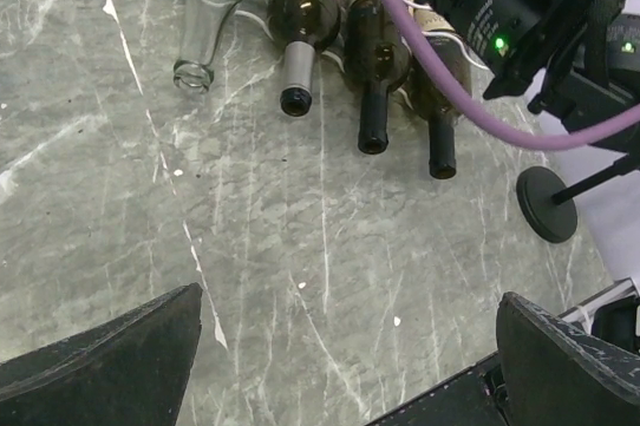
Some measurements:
Tell me the gap between the fingertips and the wine bottle at column 378, row 57.
a) 0.436 m b) 0.276 m
=> a
